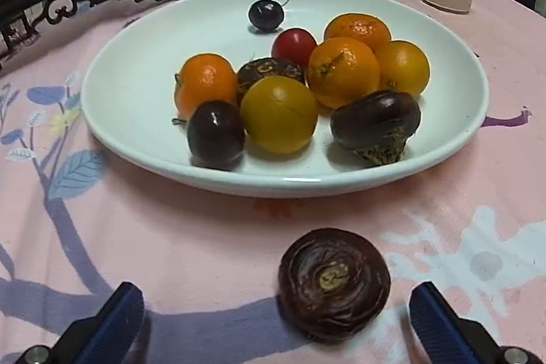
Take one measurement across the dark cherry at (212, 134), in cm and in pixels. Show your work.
True size: about 2.6 cm
Edge pixels: (187, 134), (245, 134)
Size in the image = 245 - 187 = 58 px
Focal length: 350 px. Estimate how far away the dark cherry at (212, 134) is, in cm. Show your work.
Depth = focal length * true size / size in the image = 350 * 2.6 / 58 = 15.7 cm
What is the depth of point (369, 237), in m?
0.144
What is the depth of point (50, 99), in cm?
23.3
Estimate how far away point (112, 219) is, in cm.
15.1
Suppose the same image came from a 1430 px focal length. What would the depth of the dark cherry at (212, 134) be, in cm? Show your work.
Depth = focal length * true size / size in the image = 1430 * 2.6 / 58 = 64.1 cm
